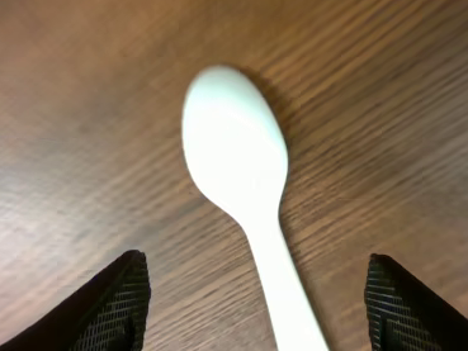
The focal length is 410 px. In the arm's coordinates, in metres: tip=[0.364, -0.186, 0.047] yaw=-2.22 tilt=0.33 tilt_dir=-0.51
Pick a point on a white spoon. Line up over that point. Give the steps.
White spoon: at (240, 169)
Where the gripper would land: (263, 205)
Gap right in the image ≈ -0.008 m
Gap up in the image ≈ 0.014 m
Image right, in the arm's axes = (cos(yaw), sin(yaw)) = (cos(-2.22), sin(-2.22)) = (-0.605, -0.797)
Image up, in the arm's axes = (-sin(yaw), cos(yaw)) = (0.797, -0.605)
Move = gap right × image right + gap up × image up = -0.008 × (-0.605, -0.797) + 0.014 × (0.797, -0.605) = (0.016, -0.002) m
New position = tip + move = (0.364, -0.186) + (0.016, -0.002) = (0.380, -0.188) m
Length of the move = √(0.016² + (-0.002)²) = 0.016 m
Lined up to begin with (within 0.02 m)? 0.016 < 0.02, so yes
